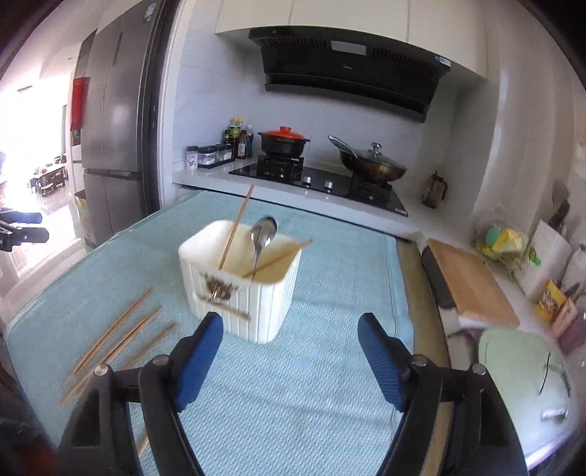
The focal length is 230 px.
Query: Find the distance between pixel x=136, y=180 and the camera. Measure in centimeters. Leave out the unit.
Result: 86.7
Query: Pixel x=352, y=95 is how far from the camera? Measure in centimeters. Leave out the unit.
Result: 90.0
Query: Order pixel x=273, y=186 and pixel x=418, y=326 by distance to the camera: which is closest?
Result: pixel x=418, y=326
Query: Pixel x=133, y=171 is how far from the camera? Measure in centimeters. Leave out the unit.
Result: 85.0
